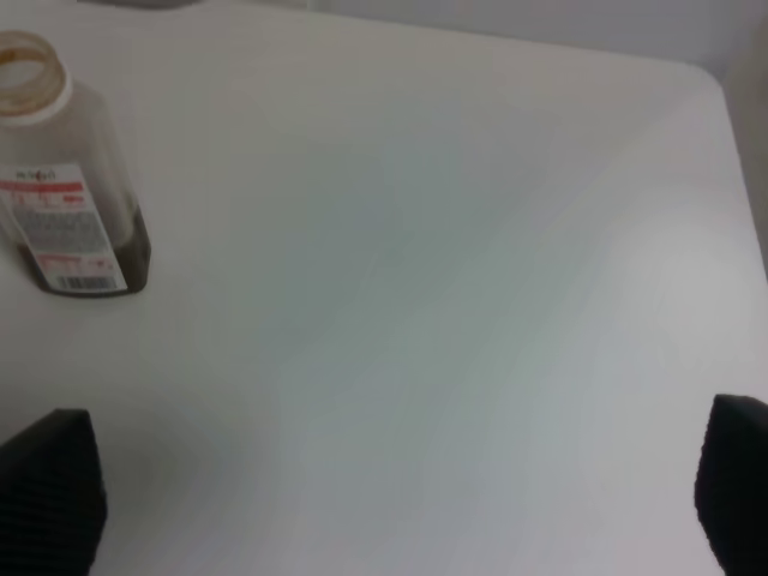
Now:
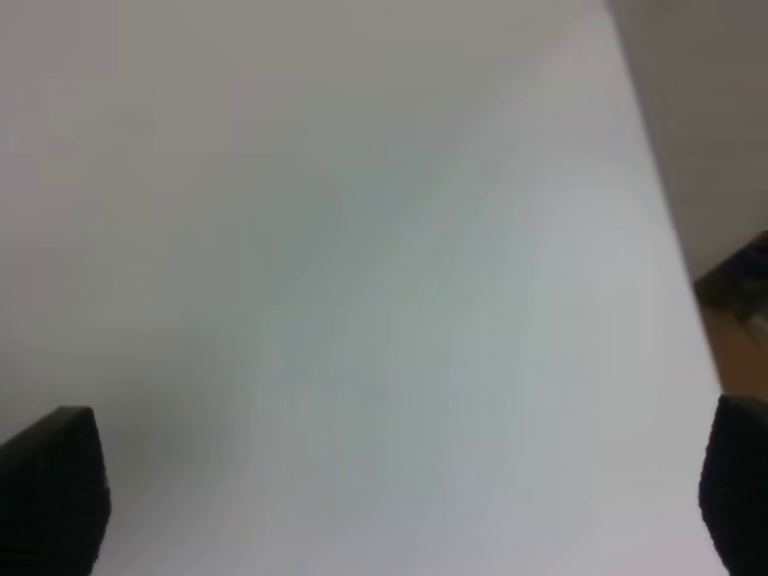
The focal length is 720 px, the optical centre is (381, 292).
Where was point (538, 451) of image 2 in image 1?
[616, 388]
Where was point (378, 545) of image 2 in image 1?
[481, 426]
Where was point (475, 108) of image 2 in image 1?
[600, 135]
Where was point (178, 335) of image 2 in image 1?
[353, 260]
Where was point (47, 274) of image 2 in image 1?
[269, 206]
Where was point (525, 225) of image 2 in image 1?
[629, 225]
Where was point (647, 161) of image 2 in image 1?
[742, 193]
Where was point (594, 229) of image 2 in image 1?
[688, 237]
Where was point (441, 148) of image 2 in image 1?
[568, 160]
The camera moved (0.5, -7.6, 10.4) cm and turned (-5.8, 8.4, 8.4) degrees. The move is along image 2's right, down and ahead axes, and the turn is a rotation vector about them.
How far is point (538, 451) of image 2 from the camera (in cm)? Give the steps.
In image 1: (616, 388)
Lens distortion: small
Without the rotation = (616, 388) rotated by (5.8, -8.4, -8.4) degrees = (509, 286)
Disparity in y = 286 − 451 = -165 px
Pixels from centre = 286 − 292 = -6 px
Depth = (focal length × move down − pixels from centre × move ahead) / disparity = (720 × (-7.6) − (-6) × 10.4) / (-165) = (-5472 − (-62.4)) / (-165) = -5409.6 / (-165) = 32.8 cm
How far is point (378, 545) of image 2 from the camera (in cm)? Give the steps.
In image 1: (481, 426)
Lens distortion: small
Without the rotation = (481, 426) rotated by (5.8, -8.4, -8.4) degrees = (387, 343)
Disparity in y = 343 − 545 = -202 px
Pixels from centre = 343 − 292 = 51 px
Depth = (focal length × move down − pixels from centre × move ahead) / disparity = (720 × (-7.6) − 51 × 10.4) / (-202) = (-5472 − 530.4) / (-202) = -6002.4 / (-202) = 29.7 cm
